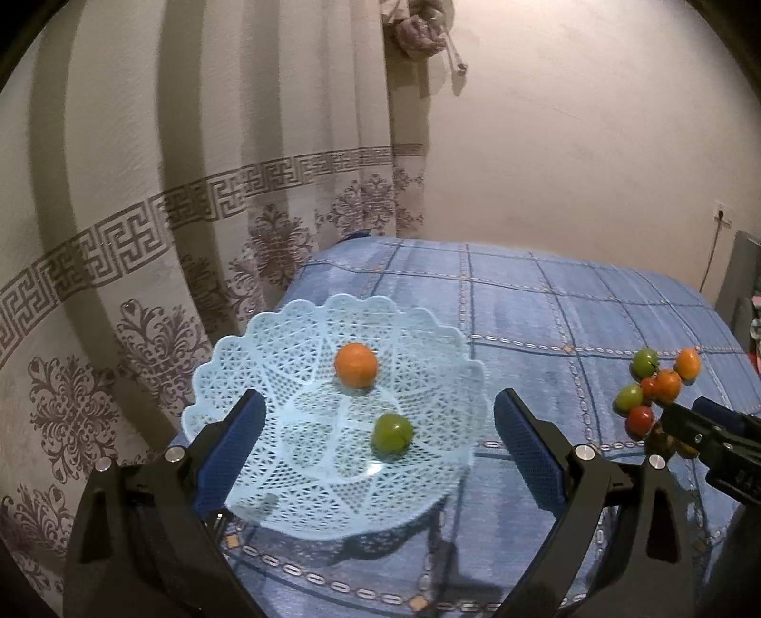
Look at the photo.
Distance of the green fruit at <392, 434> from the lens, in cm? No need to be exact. Depth: 18 centimetres.
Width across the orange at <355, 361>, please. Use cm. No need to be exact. Around 4 centimetres across.
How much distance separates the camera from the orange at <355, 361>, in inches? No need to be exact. Maybe 9 inches.
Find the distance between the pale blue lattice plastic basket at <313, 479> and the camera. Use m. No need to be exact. Estimated at 0.18 metres.
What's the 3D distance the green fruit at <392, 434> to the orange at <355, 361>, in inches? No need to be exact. Estimated: 3 inches.
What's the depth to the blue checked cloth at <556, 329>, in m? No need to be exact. Roughly 0.30 metres from the viewpoint.
